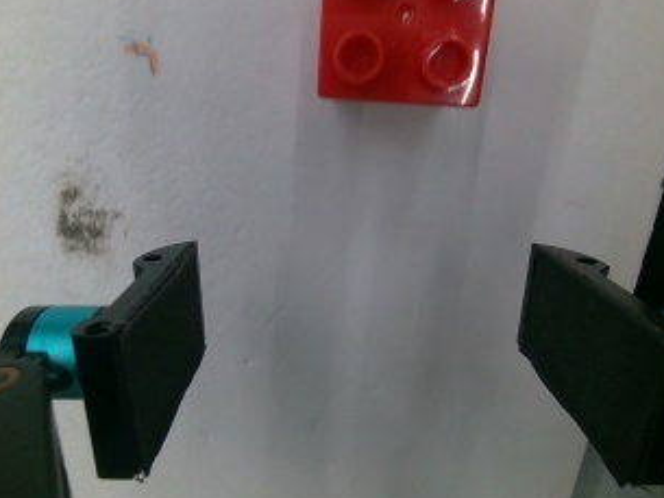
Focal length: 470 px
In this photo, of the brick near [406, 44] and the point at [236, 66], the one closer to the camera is the brick near [406, 44].
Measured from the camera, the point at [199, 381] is 16.3cm away.
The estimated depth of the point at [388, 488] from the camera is 17.0cm.
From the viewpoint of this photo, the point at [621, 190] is 13.4cm away.
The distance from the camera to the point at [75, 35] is 13.3cm.
